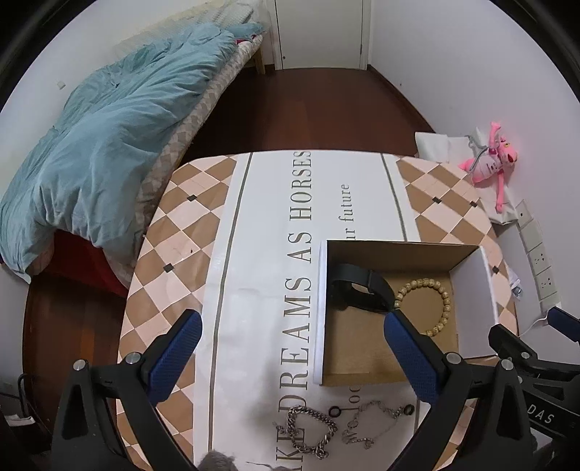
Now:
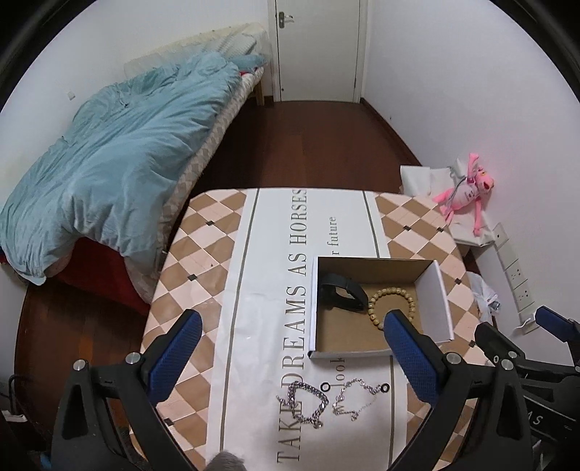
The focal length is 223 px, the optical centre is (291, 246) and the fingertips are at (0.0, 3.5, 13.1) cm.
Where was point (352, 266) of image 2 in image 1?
[372, 252]
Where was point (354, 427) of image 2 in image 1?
[368, 456]
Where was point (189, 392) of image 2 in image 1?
[170, 410]
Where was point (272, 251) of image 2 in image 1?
[267, 230]
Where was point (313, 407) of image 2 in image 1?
[318, 435]
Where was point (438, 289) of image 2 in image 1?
[484, 284]
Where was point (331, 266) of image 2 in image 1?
[344, 254]
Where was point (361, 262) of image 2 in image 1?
[384, 247]
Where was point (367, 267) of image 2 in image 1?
[392, 253]
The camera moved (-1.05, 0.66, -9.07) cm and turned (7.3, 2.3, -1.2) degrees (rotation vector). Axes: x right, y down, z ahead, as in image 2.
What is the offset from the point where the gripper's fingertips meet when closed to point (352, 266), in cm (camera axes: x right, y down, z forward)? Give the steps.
In image 1: (372, 252)
Lens distortion: small
Corrected for the turn = (372, 252) rotated by (-7.3, -2.3, 1.2) degrees = (362, 282)
Parallax in y = 282 - 266 = 16 px
Pixels from centre = 282 - 246 = 36 px
Depth = (focal length × move down - pixels from centre × move ahead) / parallax = (223 × 0.66 - 36 × (-9.07)) / 16 = (147.18 - (-326.52)) / 16 = 473.7 / 16 = 29.6 cm
Right of the camera ≈ 8.3 cm
Down from the camera ≈ 2.7 cm
Offset = (right, down, depth) - fingertips = (8.3, 2.7, 29.6) - (0.0, 3.5, 13.1) = (8.3, -0.8, 16.5) cm
Between the fingers? no
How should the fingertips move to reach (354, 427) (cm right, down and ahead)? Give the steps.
In image 1: (368, 456)
Lens distortion: too large to triangulate
Estimated depth ≈ 21.0 cm
Right of the camera ≈ 8.1 cm
Down from the camera ≈ 23.6 cm
Offset = (right, down, depth) - fingertips = (8.1, 23.6, 21.0) - (0.0, 3.5, 13.1) = (8.1, 20.1, 7.9) cm
Between the fingers? no
